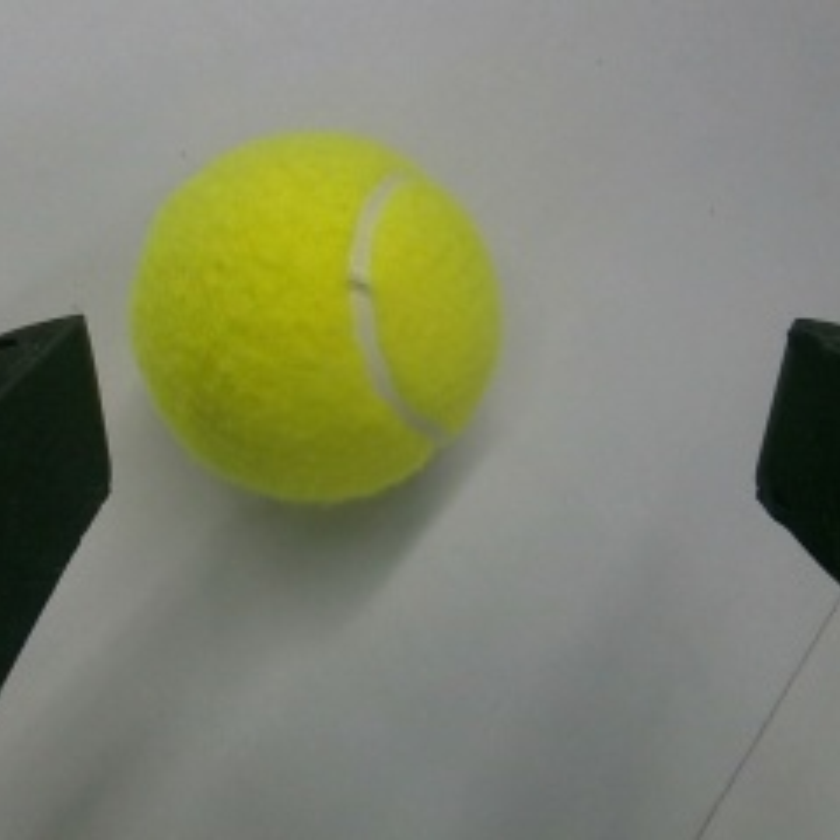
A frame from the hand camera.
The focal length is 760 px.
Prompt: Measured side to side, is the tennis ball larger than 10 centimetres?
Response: No.

